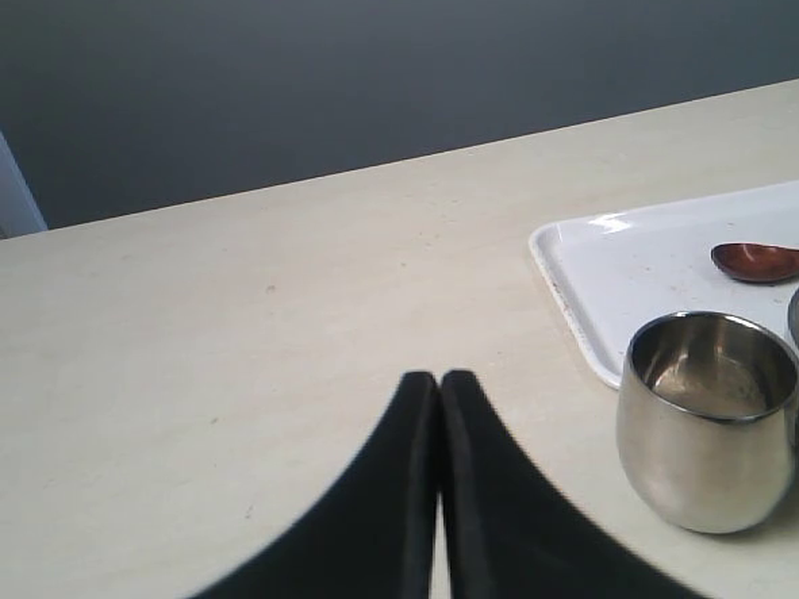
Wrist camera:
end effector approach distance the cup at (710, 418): 12.8 cm.
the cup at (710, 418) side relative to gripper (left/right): Right.
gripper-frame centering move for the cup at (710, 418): Right 11.1 cm; down 8.9 cm.
